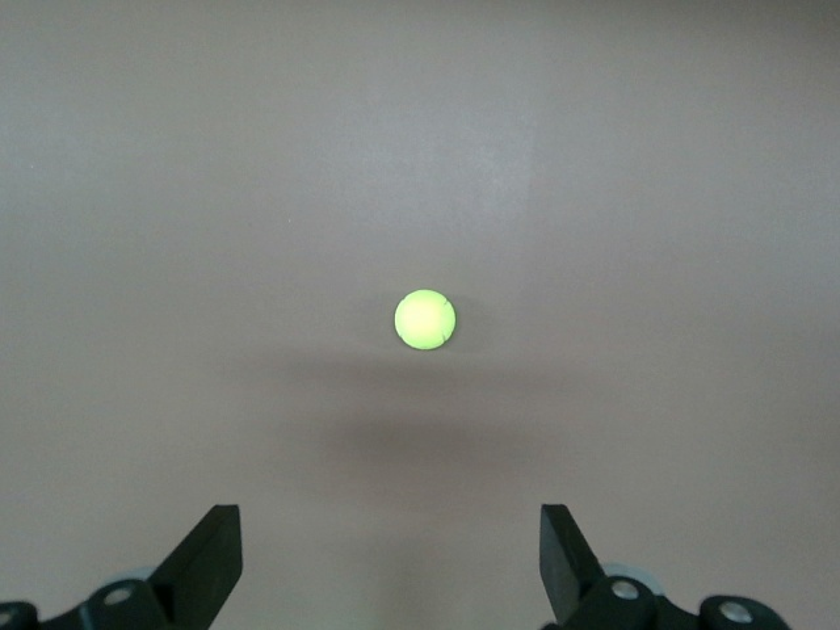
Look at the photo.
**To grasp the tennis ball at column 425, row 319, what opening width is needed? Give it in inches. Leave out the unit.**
2.6

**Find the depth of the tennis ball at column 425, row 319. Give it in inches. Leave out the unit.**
21.3

